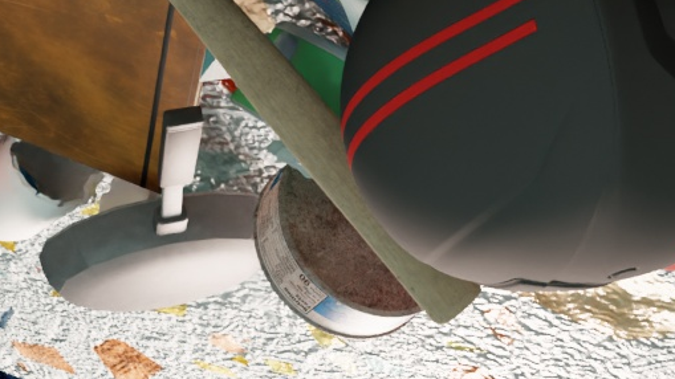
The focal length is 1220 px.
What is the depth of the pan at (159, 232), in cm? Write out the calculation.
Opposite edges: (40, 251), (256, 251)
Actual span ~ 14.4 cm
Span in pixels = 256 - 40 = 216 px
Depth = focal length * actual span / span in pixels = 1220 * 14.4 / 216 = 81.3 cm
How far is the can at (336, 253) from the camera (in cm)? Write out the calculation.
Opposite edges: (265, 186), (390, 333)
Actual span ~ 12.4 cm
Span in pixels = sqrt((390 - 265)**2 + (333 - 186)**2) = 193 px
Depth = focal length * actual span / span in pixels = 1220 * 12.4 / 193 = 78.4 cm
